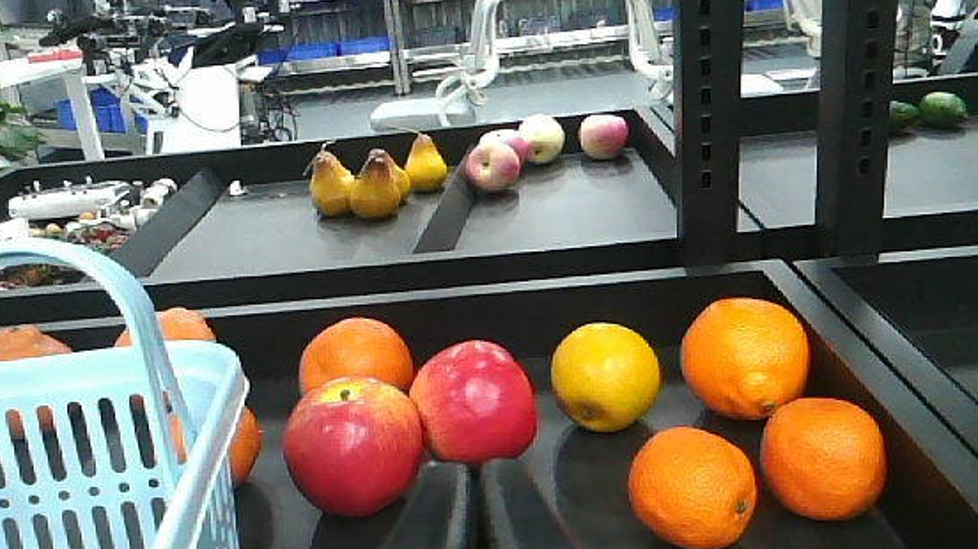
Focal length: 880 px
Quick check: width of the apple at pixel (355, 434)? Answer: 9.5 centimetres
